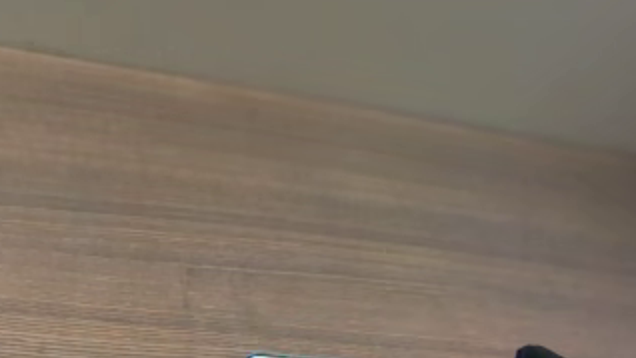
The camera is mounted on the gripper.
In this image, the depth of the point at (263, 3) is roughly 599mm.
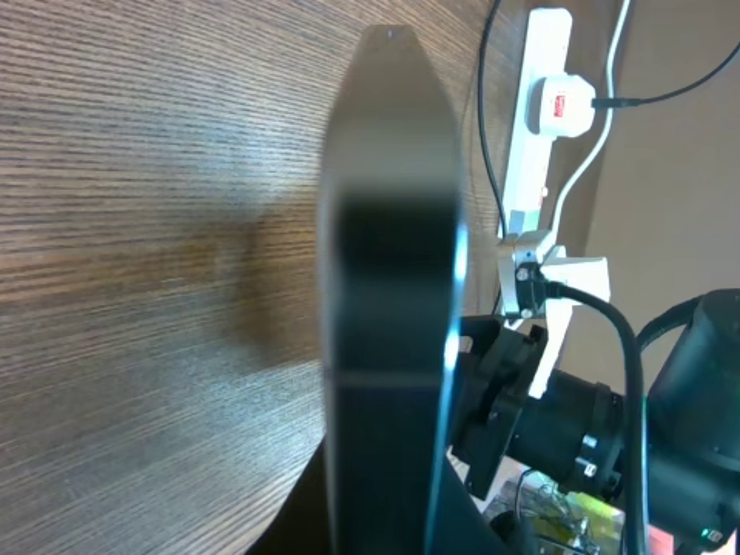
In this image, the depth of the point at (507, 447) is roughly 260mm.
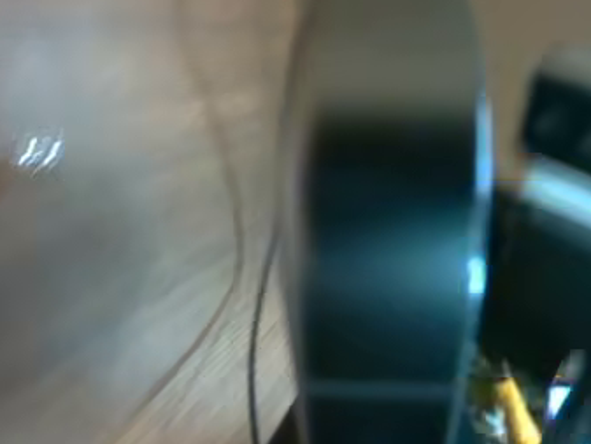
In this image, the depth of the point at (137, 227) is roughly 285mm.
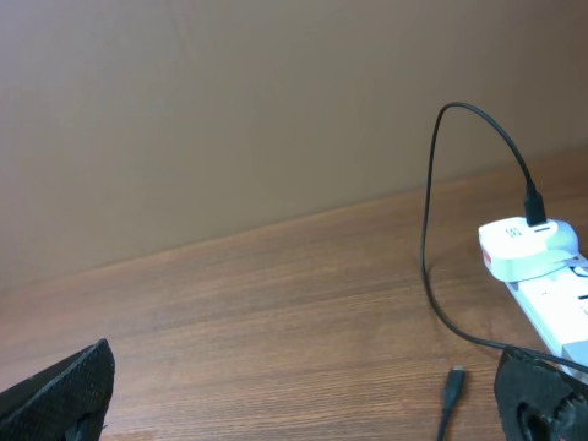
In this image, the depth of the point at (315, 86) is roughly 557mm.
